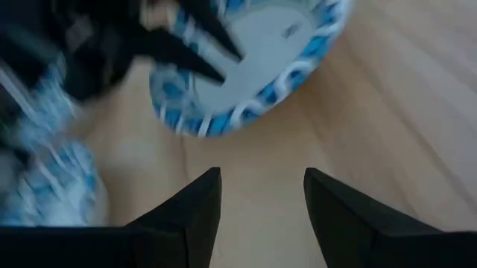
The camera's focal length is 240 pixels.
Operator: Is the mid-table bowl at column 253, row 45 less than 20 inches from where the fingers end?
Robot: yep
